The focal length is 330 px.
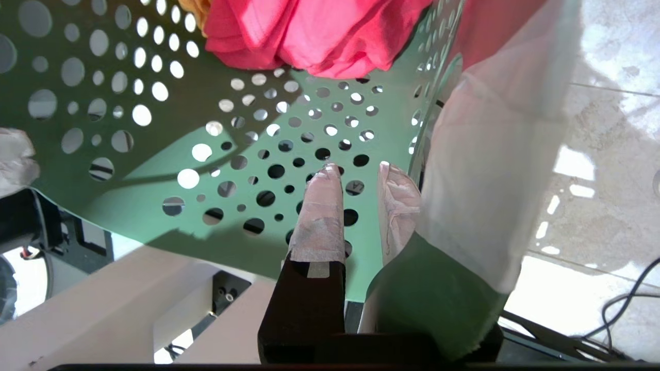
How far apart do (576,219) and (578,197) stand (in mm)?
41

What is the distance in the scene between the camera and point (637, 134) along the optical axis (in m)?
0.552

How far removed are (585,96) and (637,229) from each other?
252 mm

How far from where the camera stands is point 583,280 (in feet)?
2.048

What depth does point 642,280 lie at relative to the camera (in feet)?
1.942

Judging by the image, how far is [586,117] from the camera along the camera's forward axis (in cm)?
57.6

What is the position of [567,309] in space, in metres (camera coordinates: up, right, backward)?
(-0.238, 0.454, -0.630)

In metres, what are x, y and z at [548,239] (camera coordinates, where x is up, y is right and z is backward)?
(-0.105, 0.421, -0.639)

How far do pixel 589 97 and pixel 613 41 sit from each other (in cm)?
9.2

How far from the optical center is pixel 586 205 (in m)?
0.601

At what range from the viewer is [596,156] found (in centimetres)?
57.9

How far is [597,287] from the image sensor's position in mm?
618

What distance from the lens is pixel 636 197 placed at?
56.9 centimetres

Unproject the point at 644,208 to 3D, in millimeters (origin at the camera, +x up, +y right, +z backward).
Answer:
(-39, 542, -568)

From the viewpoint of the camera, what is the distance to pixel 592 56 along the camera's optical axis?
0.559 metres
